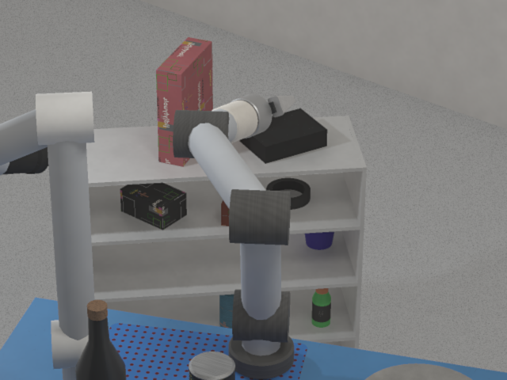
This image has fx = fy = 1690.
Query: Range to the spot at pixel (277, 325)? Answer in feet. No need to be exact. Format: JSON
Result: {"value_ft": 9}
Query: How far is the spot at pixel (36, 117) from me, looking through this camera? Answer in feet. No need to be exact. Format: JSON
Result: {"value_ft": 8}
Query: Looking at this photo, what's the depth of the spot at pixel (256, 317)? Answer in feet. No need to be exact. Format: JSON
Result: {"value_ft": 9}
